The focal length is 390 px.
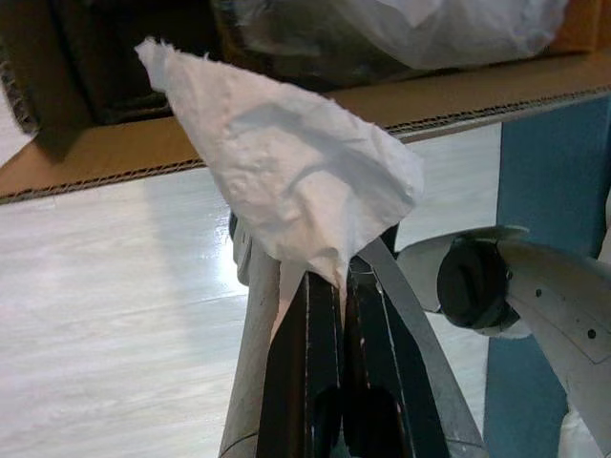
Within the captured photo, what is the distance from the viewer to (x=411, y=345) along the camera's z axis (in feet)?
0.236

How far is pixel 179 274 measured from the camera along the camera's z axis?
64.5cm

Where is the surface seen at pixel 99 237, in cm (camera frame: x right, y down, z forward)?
(-32.2, 1.3, 59.6)

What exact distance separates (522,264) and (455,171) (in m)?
0.451

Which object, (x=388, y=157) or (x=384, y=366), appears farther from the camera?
(x=388, y=157)

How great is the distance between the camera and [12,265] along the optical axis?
57.9 cm

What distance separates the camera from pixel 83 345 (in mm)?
645

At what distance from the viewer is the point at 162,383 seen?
2.326 feet

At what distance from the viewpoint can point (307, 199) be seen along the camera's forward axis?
0.090 m

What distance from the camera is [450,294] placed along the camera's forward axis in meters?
0.347

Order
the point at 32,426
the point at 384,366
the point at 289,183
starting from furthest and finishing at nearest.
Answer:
1. the point at 32,426
2. the point at 289,183
3. the point at 384,366

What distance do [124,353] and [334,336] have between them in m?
0.707

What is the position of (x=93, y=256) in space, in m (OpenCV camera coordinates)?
(-0.336, 0.043, 0.602)

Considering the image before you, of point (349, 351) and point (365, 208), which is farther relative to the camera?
point (365, 208)

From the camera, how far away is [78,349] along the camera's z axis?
645 millimetres

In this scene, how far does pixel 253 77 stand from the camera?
0.081m

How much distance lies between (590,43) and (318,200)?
31.3 centimetres

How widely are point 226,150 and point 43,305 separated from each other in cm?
67.2

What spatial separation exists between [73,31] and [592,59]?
378mm

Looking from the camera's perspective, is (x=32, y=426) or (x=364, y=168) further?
(x=32, y=426)

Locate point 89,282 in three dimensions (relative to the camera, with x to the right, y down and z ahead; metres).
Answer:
(-0.349, 0.086, 0.614)

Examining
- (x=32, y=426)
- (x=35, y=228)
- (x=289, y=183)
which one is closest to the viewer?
(x=289, y=183)
